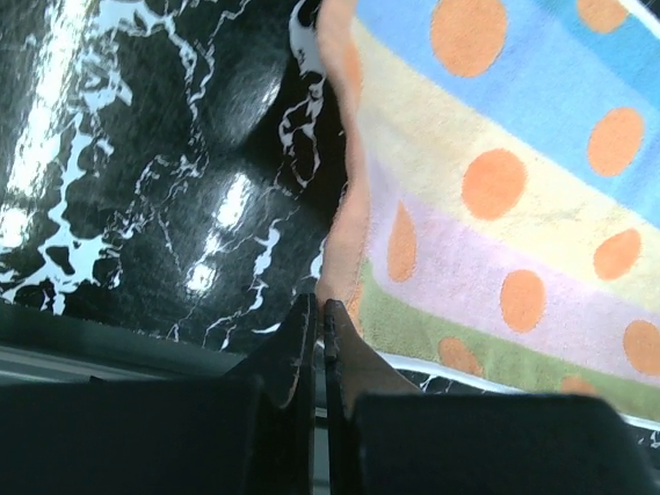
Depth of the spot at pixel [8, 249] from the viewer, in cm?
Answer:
Roughly 21.4 centimetres from the viewpoint.
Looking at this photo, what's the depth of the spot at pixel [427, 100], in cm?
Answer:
The spot at pixel [427, 100] sits about 23.9 centimetres away.
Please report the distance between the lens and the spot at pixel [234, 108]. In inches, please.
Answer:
The spot at pixel [234, 108] sits about 8.6 inches away.
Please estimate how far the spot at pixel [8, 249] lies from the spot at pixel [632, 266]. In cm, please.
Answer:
The distance is about 40.6 centimetres.
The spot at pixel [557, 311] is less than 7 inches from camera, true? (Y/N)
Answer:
N
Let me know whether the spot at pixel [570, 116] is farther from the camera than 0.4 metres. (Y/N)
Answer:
N
